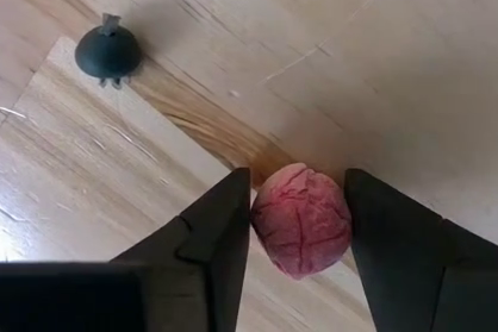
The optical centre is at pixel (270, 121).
**xyz of the tiny dark berry relative to the camera, in cm, axes x right, y down, z forward.**
(-4.0, -1.8, 9.5)

